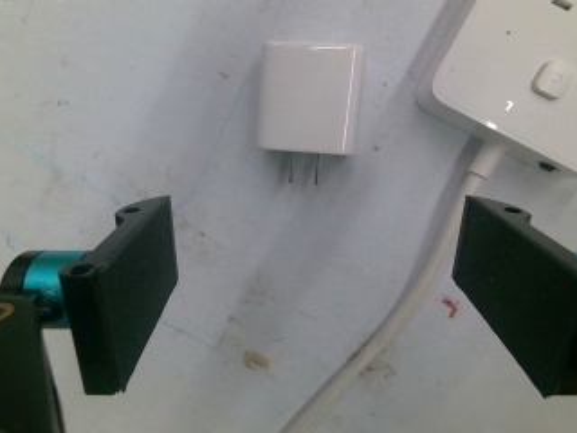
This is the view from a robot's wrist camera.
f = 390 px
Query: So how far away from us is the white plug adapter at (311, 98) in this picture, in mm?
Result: 172 mm
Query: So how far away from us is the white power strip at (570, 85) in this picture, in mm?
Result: 155 mm
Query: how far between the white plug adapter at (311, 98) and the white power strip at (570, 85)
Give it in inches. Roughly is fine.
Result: 4 in
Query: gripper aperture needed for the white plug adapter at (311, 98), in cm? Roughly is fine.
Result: 4 cm
